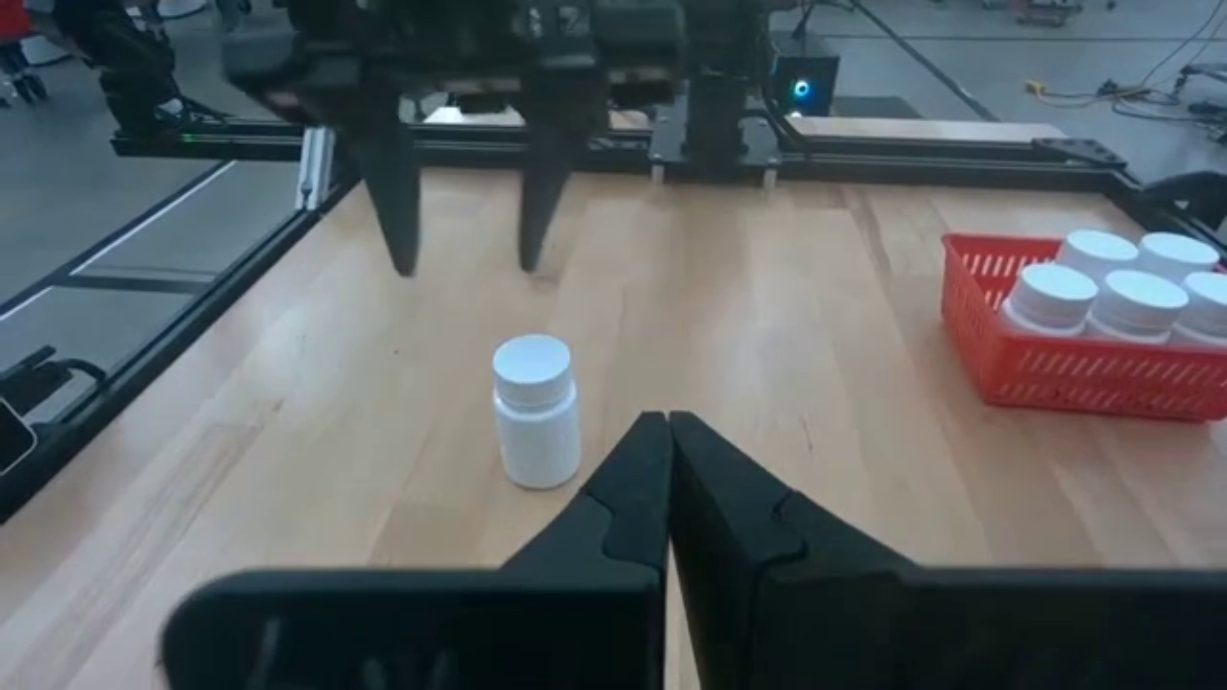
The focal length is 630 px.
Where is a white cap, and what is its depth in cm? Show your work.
Position in the image: (533, 355)
Edge pixels: (496, 374), (568, 367)
Size in pixels = √((568 - 496)² + (374 - 367)²) = 72 px
Real size ≈ 3.3 cm
Depth = focal length × real size / size in pixels = 630 × 3.3 / 72 = 28.9 cm
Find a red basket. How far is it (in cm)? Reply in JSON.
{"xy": [1080, 374], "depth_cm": 33.0}
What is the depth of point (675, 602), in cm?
26.7
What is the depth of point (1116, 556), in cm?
28.2
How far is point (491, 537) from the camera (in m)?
0.294
